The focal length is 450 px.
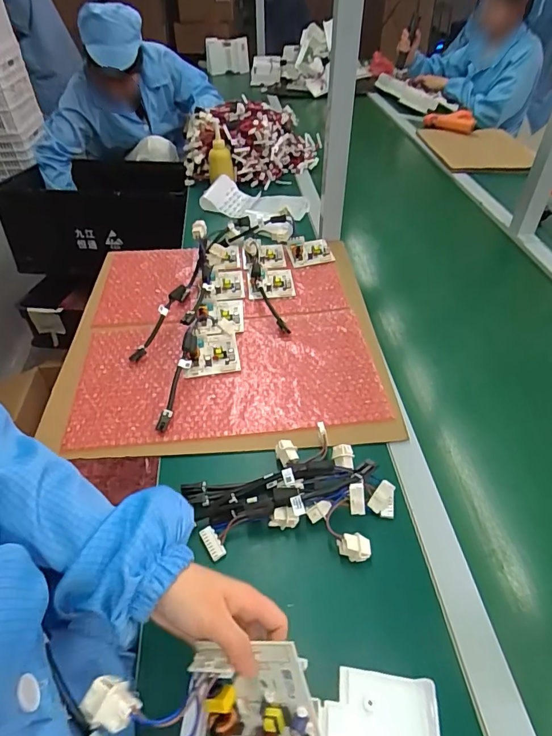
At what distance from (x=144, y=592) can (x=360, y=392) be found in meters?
0.419

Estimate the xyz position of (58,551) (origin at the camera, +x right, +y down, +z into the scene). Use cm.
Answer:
(-15.0, 12.6, 30.8)

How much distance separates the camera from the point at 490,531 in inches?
20.06

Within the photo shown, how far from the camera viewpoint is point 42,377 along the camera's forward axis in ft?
4.494

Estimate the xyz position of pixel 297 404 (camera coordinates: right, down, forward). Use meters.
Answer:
(0.031, 0.052, 0.630)

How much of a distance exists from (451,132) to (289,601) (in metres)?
1.835

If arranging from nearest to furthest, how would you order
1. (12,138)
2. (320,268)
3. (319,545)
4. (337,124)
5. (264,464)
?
(319,545) < (264,464) < (320,268) < (337,124) < (12,138)

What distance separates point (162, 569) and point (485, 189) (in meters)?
1.462

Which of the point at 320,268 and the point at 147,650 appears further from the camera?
the point at 320,268

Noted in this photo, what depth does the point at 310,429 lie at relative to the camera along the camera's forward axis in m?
0.593

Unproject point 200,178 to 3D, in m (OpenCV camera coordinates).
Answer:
(-0.207, -0.518, 1.219)

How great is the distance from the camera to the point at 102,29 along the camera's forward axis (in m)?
1.303

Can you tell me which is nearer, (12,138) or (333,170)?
(333,170)

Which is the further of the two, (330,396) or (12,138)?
(12,138)

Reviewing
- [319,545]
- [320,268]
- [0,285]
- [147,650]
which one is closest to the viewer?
[147,650]

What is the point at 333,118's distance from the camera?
1018 millimetres

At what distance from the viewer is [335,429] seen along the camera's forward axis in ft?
1.968

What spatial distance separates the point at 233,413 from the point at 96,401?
19.7 cm

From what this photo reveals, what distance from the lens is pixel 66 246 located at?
55.38 inches

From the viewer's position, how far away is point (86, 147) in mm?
1610

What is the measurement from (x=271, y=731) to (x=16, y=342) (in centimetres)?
156.7

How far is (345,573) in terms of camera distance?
0.476 metres

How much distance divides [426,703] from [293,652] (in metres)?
0.140
